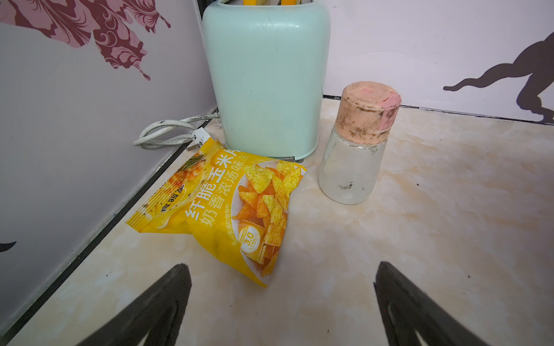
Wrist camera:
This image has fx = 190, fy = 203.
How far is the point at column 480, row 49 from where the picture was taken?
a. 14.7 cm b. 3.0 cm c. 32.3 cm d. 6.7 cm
c.
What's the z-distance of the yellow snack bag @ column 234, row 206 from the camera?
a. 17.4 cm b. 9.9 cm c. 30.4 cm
a.
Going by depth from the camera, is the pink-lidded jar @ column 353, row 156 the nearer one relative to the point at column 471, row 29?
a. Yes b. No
a.
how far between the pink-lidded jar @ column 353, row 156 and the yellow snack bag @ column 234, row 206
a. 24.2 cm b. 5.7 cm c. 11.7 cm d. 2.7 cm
c.
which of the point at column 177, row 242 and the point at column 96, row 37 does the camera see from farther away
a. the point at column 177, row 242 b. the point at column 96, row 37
b.
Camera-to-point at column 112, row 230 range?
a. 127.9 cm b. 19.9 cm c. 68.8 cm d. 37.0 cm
b.
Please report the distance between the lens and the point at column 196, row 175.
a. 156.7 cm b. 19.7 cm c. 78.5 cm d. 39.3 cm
b.
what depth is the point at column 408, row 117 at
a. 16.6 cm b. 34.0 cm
b.
